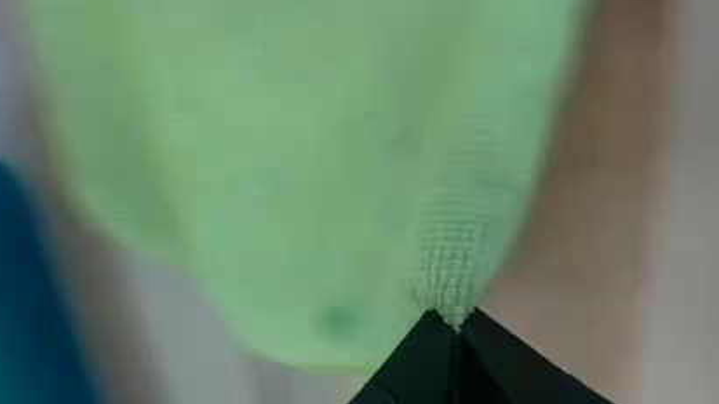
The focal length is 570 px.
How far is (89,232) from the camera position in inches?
8.16

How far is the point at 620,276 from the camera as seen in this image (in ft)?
0.466

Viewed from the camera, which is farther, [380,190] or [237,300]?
[237,300]

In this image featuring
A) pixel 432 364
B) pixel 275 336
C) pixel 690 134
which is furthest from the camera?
pixel 275 336

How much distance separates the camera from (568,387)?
69 millimetres

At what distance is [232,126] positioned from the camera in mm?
166

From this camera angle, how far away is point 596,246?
14.2cm

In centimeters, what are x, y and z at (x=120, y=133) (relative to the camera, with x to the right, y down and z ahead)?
(-7.3, -2.1, 18.1)

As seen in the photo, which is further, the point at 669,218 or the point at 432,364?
the point at 669,218

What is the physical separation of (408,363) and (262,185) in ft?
0.333

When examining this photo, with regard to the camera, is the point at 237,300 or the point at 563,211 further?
the point at 237,300

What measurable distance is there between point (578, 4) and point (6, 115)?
0.185m

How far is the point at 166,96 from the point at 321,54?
0.052m

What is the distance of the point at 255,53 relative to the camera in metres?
0.156

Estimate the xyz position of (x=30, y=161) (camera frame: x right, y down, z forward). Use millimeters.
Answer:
(-114, -14, 204)

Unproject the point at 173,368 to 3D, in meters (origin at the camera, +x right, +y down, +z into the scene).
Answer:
(-0.072, 0.064, 0.218)

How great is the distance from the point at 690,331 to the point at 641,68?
7.0cm

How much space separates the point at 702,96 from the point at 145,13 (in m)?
0.145

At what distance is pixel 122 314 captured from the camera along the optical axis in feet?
0.712

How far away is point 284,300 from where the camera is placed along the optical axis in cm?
18.1

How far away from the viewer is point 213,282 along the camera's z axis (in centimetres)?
19.0

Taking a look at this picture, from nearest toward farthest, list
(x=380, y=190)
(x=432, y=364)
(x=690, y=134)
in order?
1. (x=432, y=364)
2. (x=690, y=134)
3. (x=380, y=190)

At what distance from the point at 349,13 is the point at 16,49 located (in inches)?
4.52
